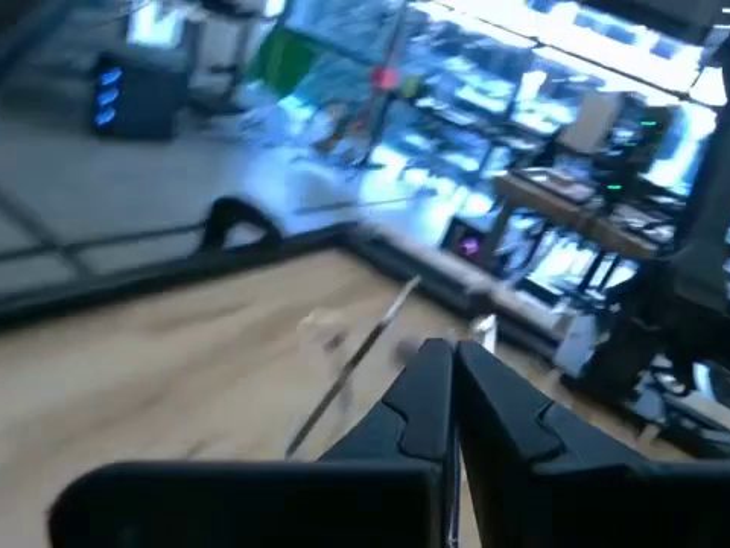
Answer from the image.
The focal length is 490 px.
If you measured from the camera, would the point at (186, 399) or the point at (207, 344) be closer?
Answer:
The point at (186, 399)
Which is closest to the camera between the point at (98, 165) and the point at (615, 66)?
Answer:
The point at (98, 165)
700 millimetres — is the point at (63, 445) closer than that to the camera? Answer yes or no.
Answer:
Yes
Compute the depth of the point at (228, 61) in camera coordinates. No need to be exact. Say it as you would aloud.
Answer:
Four thousand four millimetres
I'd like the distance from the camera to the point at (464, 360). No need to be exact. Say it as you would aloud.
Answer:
Ninety-three millimetres
